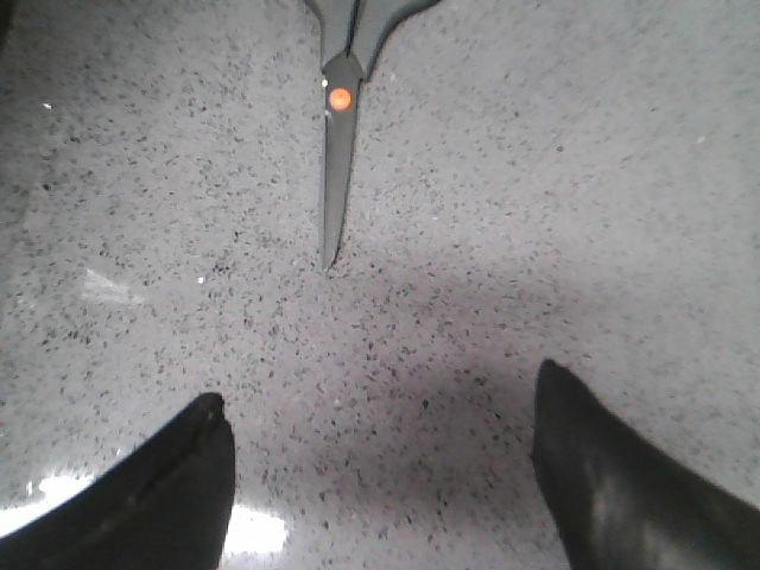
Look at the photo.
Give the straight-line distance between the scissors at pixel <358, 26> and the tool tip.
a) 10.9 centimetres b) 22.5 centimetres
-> b
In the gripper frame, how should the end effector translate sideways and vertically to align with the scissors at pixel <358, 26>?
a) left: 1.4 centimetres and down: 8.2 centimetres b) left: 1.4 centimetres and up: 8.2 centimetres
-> b
